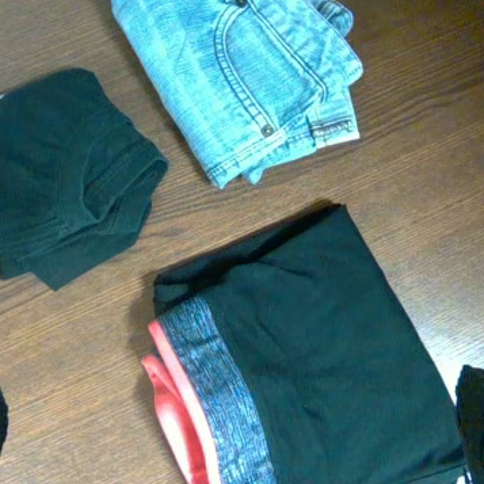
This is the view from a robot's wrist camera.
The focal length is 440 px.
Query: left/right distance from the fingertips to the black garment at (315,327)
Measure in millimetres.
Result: Around 77 millimetres right.
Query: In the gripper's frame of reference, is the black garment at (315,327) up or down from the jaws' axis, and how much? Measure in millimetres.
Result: Shift 131 millimetres down.
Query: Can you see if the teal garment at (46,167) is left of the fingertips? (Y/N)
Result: Y
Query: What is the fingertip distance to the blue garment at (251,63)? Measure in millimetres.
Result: The gap is 312 millimetres.
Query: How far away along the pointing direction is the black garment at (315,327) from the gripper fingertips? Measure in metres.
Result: I'd say 0.207 metres.
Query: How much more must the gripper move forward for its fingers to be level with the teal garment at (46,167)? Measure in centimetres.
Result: Looks like 25.7 centimetres.
